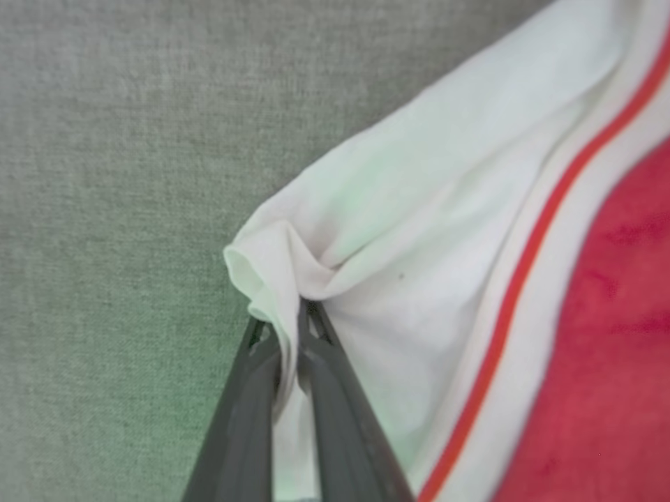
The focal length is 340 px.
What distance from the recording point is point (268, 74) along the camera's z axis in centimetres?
9.5

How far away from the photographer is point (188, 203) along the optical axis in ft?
0.32

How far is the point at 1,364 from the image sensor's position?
4.19 inches

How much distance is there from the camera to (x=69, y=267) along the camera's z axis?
101 millimetres

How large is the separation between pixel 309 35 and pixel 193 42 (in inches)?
1.32

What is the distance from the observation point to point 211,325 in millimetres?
106

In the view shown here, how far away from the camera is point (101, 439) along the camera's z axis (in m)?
0.11

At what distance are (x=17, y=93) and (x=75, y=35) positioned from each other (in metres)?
0.03

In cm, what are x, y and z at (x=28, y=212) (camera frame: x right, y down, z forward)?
(-10.0, -1.3, 9.8)

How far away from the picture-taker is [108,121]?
3.71 inches

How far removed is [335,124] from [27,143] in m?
0.10

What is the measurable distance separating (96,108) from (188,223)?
0.04m

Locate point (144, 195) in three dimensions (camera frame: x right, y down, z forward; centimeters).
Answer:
(-5.8, -1.7, 9.8)

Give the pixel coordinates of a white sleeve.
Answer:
(405,209)

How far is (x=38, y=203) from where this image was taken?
9.8cm
